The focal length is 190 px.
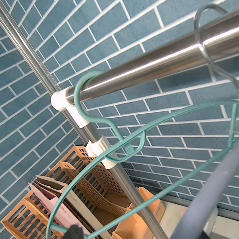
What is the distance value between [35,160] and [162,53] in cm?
66.4

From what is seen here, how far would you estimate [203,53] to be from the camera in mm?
120

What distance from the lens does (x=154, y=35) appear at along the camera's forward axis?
14.35 inches

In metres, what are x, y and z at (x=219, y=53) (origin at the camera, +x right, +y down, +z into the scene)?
(0.062, -0.038, 0.115)

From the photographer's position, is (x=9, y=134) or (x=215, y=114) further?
(x=9, y=134)

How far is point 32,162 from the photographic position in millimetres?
681

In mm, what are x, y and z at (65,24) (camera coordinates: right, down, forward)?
(-138, -227, 502)

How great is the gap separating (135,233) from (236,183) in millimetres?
335

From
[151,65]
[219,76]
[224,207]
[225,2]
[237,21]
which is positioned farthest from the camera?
[224,207]

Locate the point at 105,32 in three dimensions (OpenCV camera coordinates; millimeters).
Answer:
(-30, -182, 435)

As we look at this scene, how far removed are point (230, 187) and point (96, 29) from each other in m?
0.508

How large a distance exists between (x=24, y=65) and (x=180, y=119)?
555 millimetres

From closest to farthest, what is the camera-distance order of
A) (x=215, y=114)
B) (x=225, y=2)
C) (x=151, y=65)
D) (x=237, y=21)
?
1. (x=237, y=21)
2. (x=151, y=65)
3. (x=225, y=2)
4. (x=215, y=114)

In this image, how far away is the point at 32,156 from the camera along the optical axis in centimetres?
68.3

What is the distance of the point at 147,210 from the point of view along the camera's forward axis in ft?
1.207

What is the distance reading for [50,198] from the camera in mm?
523

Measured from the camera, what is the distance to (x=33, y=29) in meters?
0.606

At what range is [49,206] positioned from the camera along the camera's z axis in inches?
21.87

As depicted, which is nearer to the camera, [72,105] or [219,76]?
[72,105]

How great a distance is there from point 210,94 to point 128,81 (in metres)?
0.261

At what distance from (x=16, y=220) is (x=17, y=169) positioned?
15.0 cm

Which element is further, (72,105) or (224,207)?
(224,207)

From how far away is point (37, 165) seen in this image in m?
0.693
